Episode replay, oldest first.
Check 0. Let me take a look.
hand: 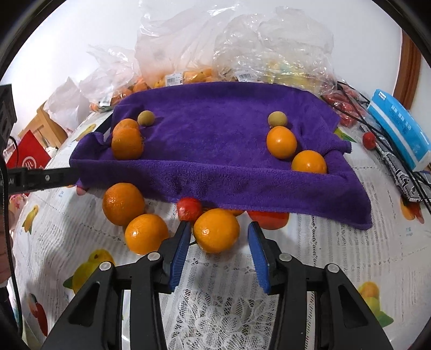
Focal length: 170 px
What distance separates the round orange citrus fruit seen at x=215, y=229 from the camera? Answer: approx. 10.7 cm
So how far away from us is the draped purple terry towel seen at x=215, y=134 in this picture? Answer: approx. 20.3 cm
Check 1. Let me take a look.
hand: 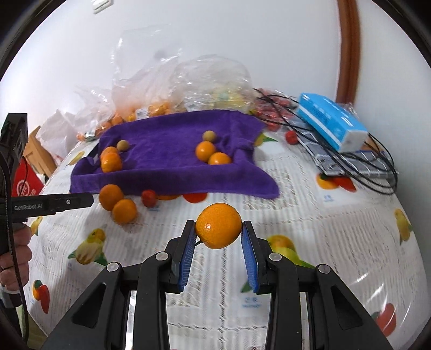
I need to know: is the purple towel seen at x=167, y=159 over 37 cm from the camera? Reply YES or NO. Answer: NO
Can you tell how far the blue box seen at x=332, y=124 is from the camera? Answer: approx. 24.1 cm
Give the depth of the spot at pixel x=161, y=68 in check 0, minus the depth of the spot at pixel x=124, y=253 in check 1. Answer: 11.9 cm
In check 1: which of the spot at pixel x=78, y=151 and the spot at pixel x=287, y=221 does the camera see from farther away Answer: the spot at pixel x=78, y=151
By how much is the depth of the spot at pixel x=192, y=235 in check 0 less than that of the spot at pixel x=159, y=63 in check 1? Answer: 14.7 cm
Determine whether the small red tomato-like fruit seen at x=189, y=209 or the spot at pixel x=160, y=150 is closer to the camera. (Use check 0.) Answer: the small red tomato-like fruit seen at x=189, y=209
